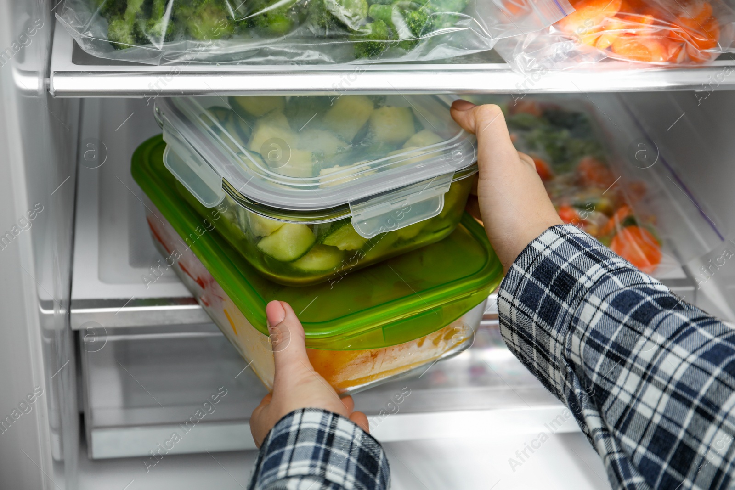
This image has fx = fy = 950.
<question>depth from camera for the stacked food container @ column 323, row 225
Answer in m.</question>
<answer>Approximately 0.517m.</answer>
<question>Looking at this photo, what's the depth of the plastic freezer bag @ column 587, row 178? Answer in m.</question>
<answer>The depth is 0.683m.</answer>
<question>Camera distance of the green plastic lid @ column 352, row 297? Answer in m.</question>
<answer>It's 0.544m away.</answer>
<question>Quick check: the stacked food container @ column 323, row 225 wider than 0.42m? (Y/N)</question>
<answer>N</answer>
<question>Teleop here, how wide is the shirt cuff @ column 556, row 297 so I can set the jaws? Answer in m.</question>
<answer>0.084m</answer>
